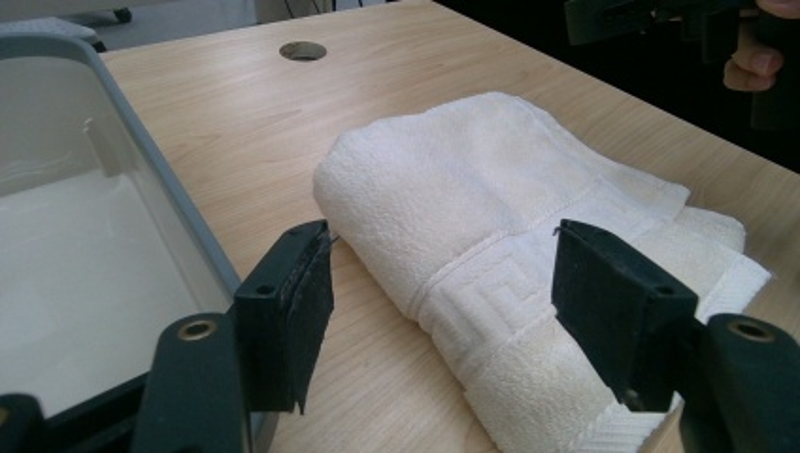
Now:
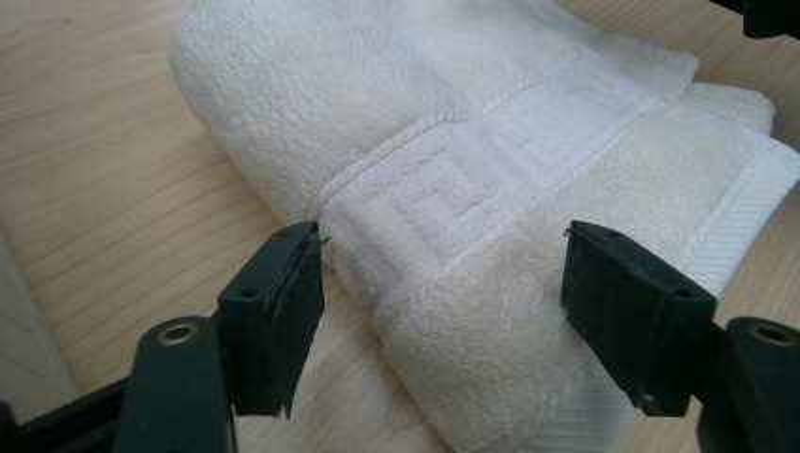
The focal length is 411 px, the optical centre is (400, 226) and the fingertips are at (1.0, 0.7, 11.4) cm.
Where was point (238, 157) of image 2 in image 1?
[363, 251]
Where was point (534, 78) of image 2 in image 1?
[567, 201]
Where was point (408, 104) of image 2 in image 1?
[485, 223]
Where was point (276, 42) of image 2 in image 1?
[396, 177]
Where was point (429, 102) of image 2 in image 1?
[498, 222]
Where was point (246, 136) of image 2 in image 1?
[373, 238]
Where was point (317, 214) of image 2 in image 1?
[425, 294]
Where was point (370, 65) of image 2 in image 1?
[459, 194]
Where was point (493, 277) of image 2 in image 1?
[547, 342]
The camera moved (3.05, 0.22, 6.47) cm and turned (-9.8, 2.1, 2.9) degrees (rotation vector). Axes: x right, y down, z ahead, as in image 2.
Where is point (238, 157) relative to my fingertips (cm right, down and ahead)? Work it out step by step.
Match in image 1: (363, 251)
Lens distortion: small
Without the rotation = (363, 251) rotated by (9.8, -2.1, -2.9) degrees = (347, 183)
Disparity in x = 347 - 238 = 109 px
Pixels from centre = 347 - 400 = -53 px
Depth = (focal length * move right - pixels from centre * move ahead) / disparity = (411 * 3.05 - (-53) * 6.47) / 109 = (1253.55 - (-342.91)) / 109 = 1596.46 / 109 = 14.6 cm
Right of the camera = (x - centre x) * depth / focal length = (238 - 400) * 14.6 / 411 = -5.8 cm
Down from the camera = (y - centre y) * depth / focal length = (157 - 226) * 14.6 / 411 = -2.5 cm
Offset = (right, down, depth) - fingertips = (-5.8, -2.5, 14.6) - (1.0, 0.7, 11.4) = (-6.8, -3.2, 3.2) cm
Would closing now pinch that exact spot? no
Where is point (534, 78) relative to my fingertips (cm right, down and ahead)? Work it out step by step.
Match in image 1: (567, 201)
Lens distortion: small
Without the rotation = (567, 201) rotated by (9.8, -2.1, -2.9) degrees = (551, 122)
Disparity in y = 122 - 78 = 44 px
Pixels from centre = 122 - 226 = -104 px
Depth = (focal length * move down - pixels from centre * move ahead) / disparity = (411 * 0.22 - (-104) * 6.47) / 44 = (90.42 - (-672.88)) / 44 = 763.3 / 44 = 17.3 cm
Right of the camera = (x - centre x) * depth / focal length = (534 - 400) * 17.3 / 411 = 5.6 cm
Down from the camera = (y - centre y) * depth / focal length = (78 - 226) * 17.3 / 411 = -6.2 cm
Offset = (right, down, depth) - fingertips = (5.6, -6.2, 17.3) - (1.0, 0.7, 11.4) = (4.6, -6.9, 5.9) cm
Would closing now pinch that exact spot? no
